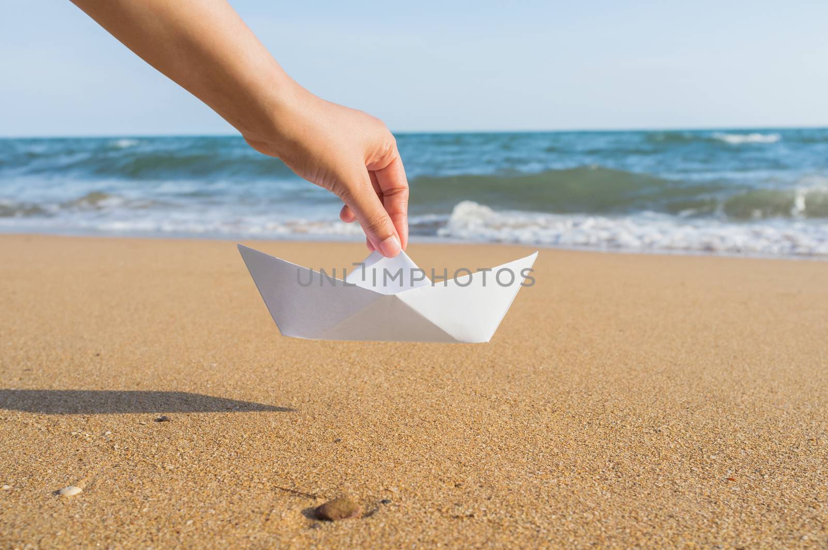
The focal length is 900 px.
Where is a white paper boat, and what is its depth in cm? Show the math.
Location: (385, 299)
Edge pixels: (263, 296), (509, 304)
Apparent size = sqrt((509 - 263)**2 + (304 - 296)**2) = 246 px
Physical size ~ 17.0 cm
Distance = focal length * physical size / apparent size = 900 * 17.0 / 246 = 62.2 cm
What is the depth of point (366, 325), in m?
0.625
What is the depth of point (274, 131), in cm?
53.3
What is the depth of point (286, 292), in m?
0.620
